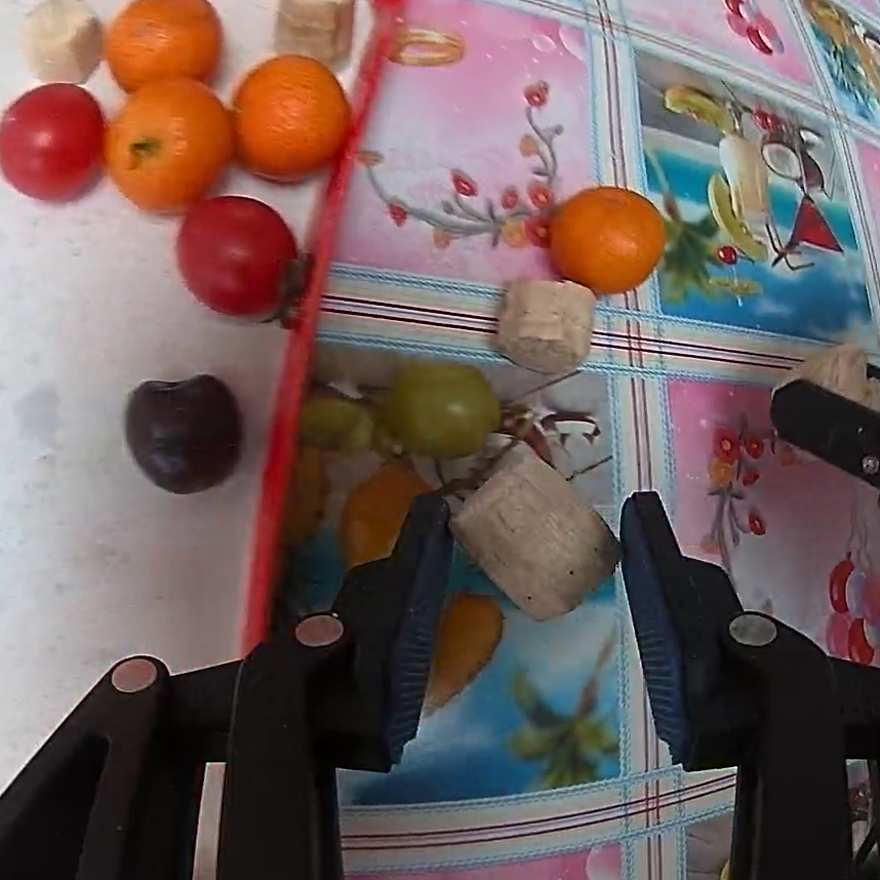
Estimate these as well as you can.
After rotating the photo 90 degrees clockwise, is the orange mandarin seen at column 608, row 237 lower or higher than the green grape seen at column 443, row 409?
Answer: lower
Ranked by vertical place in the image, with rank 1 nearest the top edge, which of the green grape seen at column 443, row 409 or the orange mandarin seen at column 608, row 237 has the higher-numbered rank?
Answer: the green grape
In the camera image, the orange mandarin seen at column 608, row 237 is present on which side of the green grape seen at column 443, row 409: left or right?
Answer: right
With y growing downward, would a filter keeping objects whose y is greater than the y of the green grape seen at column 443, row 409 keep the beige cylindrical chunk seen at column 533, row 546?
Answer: yes
